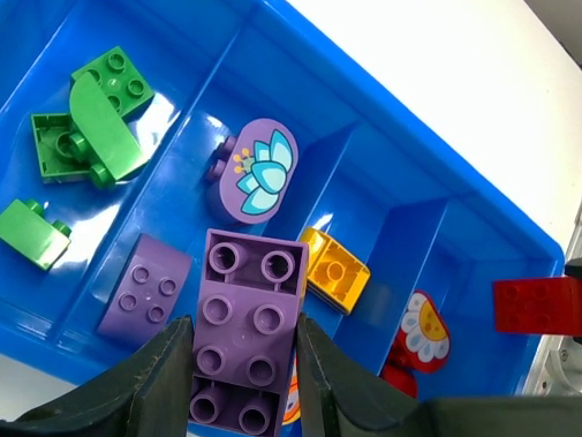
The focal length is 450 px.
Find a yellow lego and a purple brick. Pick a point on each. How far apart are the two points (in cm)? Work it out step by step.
Yellow lego: pixel (338, 276), depth ~ 29.6 cm
Purple brick: pixel (143, 299), depth ~ 24.3 cm
Offset across the image ~ 11.4 cm
Depth offset = 29.6 - 24.3 = 5.3 cm
Straight-line distance = sqrt(offset across the image**2 + depth offset**2) = sqrt(11.4**2 + 5.3**2) = 12.6 cm
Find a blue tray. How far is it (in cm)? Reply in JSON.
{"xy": [5, 73], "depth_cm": 21.3}
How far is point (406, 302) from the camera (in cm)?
27.5
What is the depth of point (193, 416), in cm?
14.1
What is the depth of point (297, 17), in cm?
21.7
